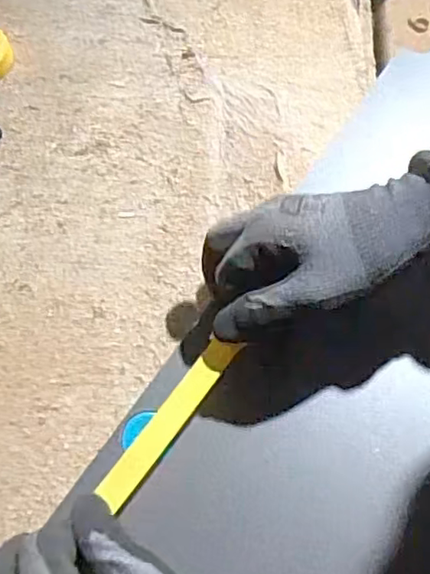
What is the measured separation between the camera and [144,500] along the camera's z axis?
37.4 centimetres

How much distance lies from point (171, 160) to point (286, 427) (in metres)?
0.240

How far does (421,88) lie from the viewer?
51.7 cm

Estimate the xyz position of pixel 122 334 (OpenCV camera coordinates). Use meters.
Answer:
(-0.069, 0.035, 0.447)

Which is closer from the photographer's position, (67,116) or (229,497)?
(229,497)

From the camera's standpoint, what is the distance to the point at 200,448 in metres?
0.388

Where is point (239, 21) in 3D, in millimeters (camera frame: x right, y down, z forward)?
(23, -256, 558)

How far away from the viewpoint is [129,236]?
47.6 centimetres

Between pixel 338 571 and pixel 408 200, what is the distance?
22.3cm

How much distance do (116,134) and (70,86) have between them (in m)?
0.072

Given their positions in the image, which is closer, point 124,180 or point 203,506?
point 203,506

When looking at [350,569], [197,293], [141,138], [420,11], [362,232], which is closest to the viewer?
[362,232]

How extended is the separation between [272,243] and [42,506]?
0.233 m

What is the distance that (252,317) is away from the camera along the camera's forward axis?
0.347 meters

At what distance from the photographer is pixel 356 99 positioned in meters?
0.521

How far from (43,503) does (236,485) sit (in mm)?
130

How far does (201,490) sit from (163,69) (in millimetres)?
365

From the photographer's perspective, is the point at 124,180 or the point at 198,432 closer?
the point at 198,432

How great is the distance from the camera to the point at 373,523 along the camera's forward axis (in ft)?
1.239

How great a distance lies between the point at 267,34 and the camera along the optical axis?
1.813 ft

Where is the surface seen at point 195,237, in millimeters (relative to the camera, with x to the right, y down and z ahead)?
(-16, -39, 473)

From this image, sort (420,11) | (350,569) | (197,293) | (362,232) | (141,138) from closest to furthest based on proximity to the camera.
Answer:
(362,232) < (350,569) < (197,293) < (141,138) < (420,11)

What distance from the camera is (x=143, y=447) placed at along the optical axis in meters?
0.362
